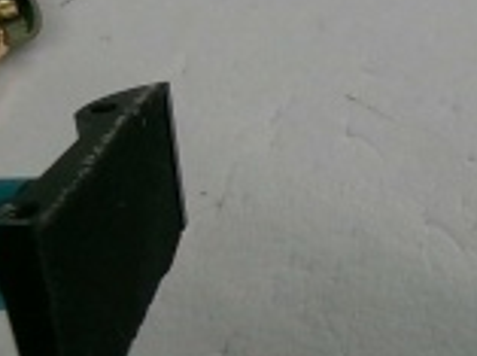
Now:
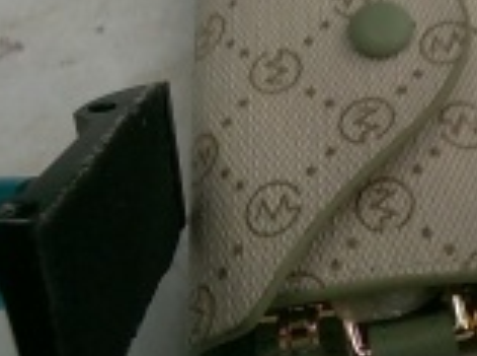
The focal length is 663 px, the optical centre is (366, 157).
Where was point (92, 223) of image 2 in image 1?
on the gripper
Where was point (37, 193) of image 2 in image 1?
on the gripper
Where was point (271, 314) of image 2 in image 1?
out of view
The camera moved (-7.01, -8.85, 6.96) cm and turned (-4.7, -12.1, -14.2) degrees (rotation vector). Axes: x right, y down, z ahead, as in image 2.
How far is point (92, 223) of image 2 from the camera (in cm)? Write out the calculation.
In image 1: it moves with the camera, so can't triangulate
Depth by eye ≈ 7.4 cm
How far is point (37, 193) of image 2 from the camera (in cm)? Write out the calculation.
In image 1: it moves with the camera, so can't triangulate
Depth by eye ≈ 7.1 cm
